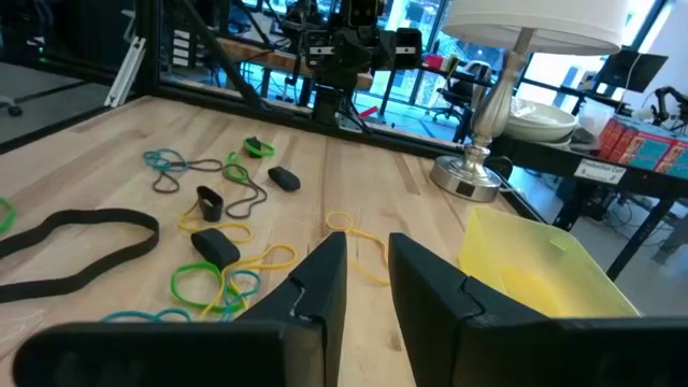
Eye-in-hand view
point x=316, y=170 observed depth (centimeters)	57.1
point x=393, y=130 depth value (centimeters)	83.7
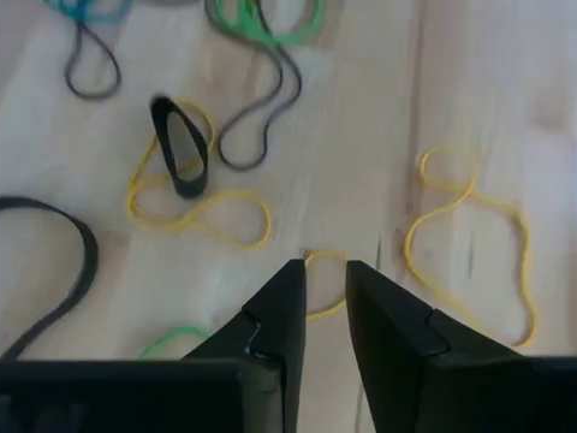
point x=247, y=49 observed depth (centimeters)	24.3
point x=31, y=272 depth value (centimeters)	19.5
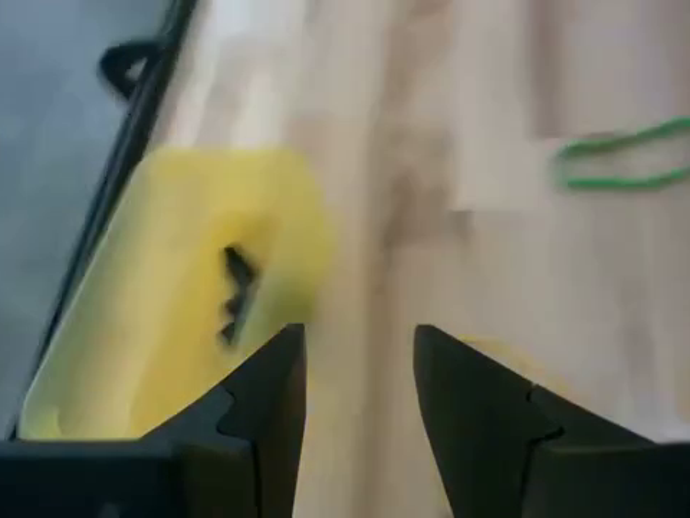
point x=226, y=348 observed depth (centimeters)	29.4
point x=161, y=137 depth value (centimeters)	41.1
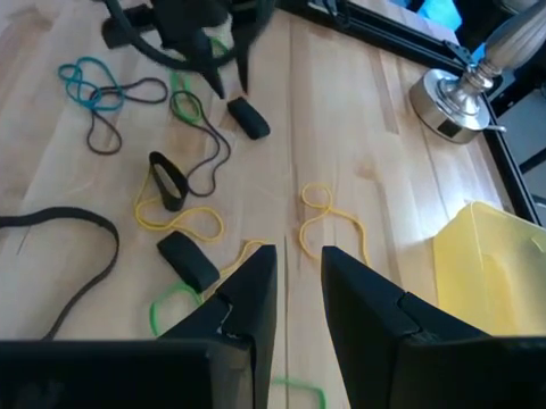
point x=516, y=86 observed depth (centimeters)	178.2
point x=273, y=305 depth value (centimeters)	8.7
